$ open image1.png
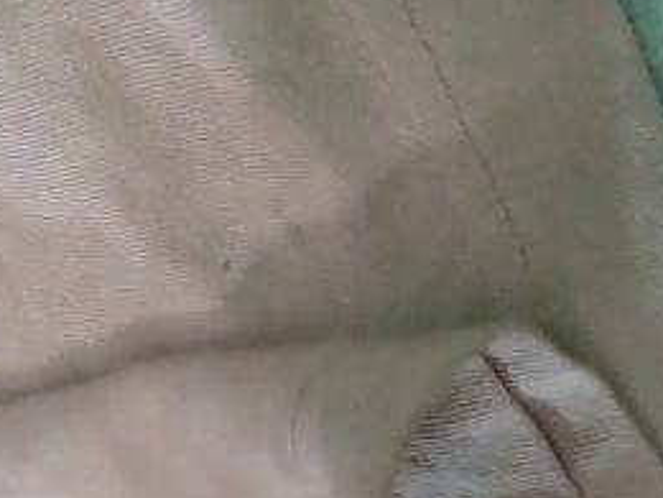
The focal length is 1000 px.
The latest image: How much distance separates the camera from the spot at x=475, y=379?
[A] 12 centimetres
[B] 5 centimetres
A
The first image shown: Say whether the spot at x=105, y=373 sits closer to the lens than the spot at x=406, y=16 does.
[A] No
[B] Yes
A
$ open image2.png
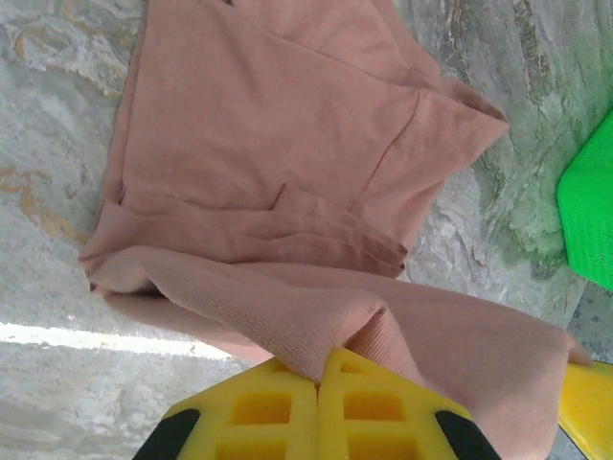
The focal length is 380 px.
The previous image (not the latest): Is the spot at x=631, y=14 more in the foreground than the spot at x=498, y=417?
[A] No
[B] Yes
B
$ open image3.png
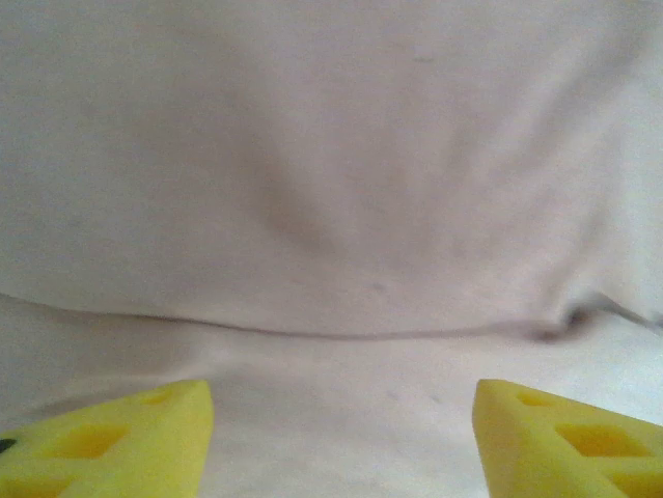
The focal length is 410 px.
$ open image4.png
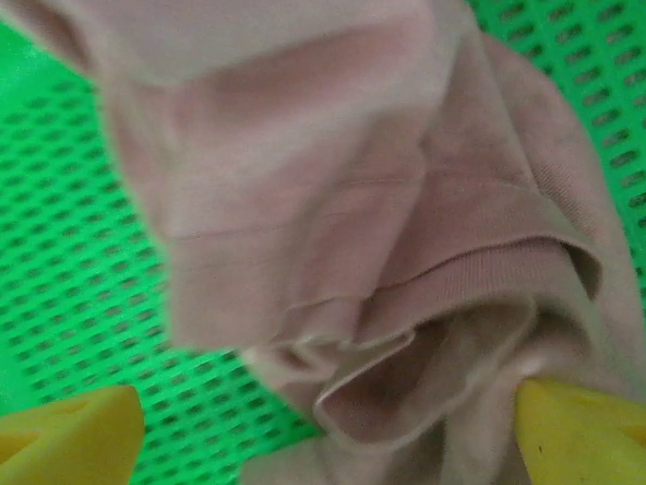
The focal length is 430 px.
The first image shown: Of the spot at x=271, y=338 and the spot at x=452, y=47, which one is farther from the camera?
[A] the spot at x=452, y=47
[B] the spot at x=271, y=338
B
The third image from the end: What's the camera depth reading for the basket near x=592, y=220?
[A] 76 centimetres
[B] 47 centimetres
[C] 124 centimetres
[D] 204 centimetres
B
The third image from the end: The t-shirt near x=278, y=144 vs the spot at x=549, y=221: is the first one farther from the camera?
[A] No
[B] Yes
A
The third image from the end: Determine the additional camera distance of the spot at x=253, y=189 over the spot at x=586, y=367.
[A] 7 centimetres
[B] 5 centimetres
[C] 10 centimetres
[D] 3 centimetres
A
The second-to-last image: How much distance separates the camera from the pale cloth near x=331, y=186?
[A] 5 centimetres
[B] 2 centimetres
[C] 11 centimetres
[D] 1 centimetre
C
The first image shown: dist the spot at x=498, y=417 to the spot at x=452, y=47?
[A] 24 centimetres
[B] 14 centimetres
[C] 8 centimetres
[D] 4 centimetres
D
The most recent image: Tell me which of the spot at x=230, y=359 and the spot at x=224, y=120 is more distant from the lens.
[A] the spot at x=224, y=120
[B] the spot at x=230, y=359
B
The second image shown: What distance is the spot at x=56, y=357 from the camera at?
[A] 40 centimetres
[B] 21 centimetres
B
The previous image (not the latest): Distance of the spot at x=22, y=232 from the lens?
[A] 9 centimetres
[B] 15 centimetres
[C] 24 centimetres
A
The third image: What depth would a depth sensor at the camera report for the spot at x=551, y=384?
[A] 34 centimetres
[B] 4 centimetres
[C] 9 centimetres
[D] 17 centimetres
D
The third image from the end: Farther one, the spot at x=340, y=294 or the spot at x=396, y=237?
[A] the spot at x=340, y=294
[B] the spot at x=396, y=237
B
